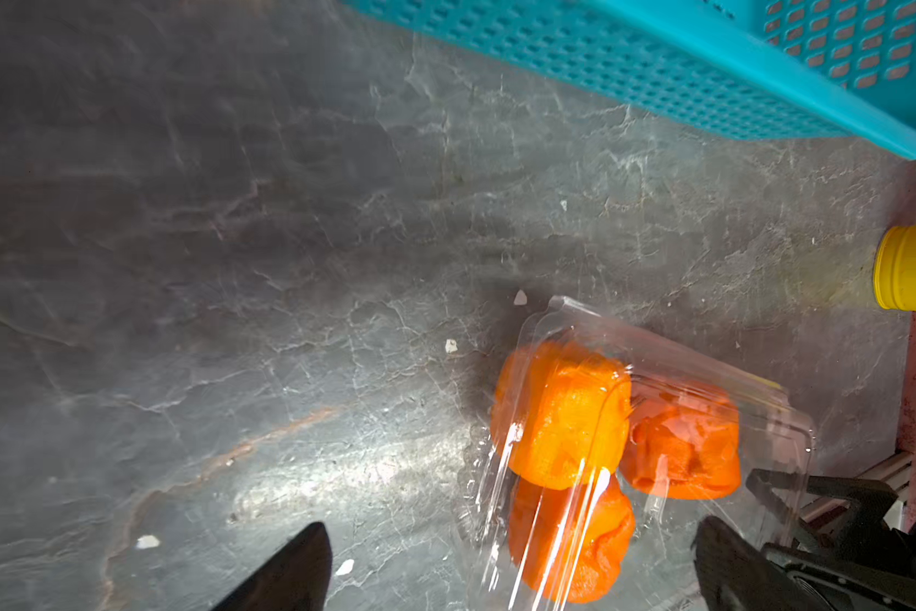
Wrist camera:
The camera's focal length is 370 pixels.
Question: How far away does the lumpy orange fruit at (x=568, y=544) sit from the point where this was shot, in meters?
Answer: 0.183

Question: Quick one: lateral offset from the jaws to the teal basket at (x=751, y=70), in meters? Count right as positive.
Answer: 0.088

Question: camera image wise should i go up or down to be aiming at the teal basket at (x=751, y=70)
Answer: up

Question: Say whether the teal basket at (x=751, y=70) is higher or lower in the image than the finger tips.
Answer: higher

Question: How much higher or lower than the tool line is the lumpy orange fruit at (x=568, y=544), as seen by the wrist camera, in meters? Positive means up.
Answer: -0.084

